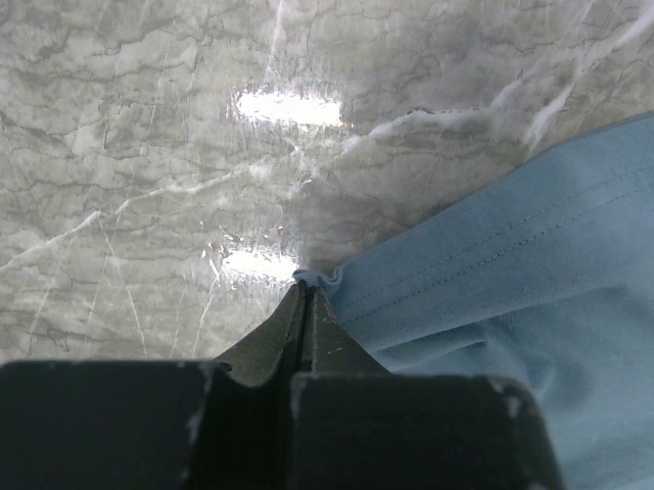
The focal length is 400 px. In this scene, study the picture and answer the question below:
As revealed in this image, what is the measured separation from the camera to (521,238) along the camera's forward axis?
0.140 m

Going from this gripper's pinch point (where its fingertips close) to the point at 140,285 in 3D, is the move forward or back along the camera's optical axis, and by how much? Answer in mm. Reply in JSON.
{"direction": "forward", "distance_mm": 24}

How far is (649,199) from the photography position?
132 millimetres

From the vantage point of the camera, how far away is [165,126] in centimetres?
15.0

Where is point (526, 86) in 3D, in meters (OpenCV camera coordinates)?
(0.067, -0.054, 0.131)

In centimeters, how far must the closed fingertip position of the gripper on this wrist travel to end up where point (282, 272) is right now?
2.0

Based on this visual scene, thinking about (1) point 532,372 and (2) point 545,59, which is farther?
(1) point 532,372

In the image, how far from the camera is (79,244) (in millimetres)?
170

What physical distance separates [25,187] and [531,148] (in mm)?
199

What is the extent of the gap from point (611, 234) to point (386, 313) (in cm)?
8.1

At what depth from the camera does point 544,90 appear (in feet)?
0.430

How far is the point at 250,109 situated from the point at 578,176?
11.6cm

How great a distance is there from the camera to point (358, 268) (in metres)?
0.154

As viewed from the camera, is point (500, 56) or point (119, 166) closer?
point (500, 56)

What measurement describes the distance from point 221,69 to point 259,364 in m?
0.110

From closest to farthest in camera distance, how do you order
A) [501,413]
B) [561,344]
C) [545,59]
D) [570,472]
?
[501,413] < [545,59] < [561,344] < [570,472]

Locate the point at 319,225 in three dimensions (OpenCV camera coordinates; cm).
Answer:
(-0.2, -0.9, 15.5)

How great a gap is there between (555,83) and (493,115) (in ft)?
0.070

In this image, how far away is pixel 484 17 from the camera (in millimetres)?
126

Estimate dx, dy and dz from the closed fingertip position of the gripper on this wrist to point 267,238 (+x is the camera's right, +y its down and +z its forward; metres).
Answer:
(-0.017, -0.021, 0.010)

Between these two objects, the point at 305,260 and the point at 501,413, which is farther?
the point at 305,260

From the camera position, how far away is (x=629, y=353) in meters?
0.147

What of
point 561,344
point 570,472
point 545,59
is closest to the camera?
point 545,59

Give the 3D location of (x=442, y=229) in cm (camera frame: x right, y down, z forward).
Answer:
(4.3, -0.7, 14.6)

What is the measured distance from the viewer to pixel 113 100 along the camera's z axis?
0.149m

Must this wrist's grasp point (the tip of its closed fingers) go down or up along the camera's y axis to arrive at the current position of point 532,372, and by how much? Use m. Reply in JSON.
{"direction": "down", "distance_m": 0.031}

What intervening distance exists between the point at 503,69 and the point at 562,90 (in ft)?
0.068
